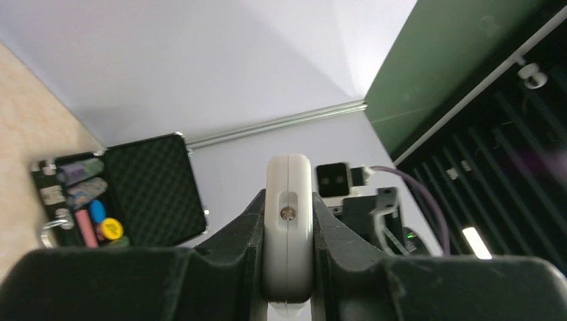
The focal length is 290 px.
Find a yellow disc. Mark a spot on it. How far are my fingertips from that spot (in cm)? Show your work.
Where the fingertips would meet: at (288, 198), depth ~ 14.9 cm
Yellow disc: at (111, 227), depth ~ 65.1 cm
Forward = object depth - fingertip depth = 65.1 - 14.9 = 50.2 cm
Right of the fingertips ~ -40.2 cm
Down from the fingertips ~ 13.2 cm
Straight-line distance = sqrt(forward**2 + right**2 + down**2) = sqrt(50.2**2 + (-40.2)**2 + 13.2**2) = 65.7 cm
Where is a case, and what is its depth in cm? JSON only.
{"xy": [150, 198], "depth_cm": 75.5}
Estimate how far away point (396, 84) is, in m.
1.934
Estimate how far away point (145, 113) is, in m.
0.829
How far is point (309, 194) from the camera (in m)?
0.102
